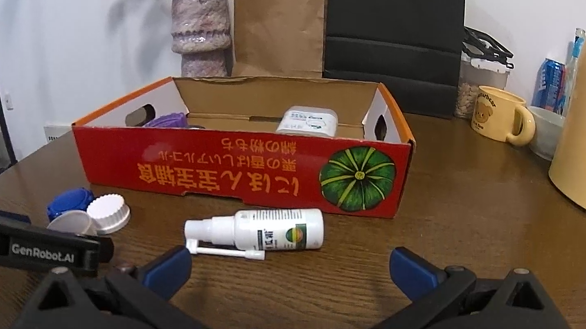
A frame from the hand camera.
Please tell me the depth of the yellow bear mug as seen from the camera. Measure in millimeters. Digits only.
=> 427
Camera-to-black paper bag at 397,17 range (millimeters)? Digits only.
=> 478
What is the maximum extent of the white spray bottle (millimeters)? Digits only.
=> 102
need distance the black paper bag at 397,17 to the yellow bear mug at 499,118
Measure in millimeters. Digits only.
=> 257
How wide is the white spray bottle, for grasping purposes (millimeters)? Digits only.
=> 36
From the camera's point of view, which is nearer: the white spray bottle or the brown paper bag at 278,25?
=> white spray bottle
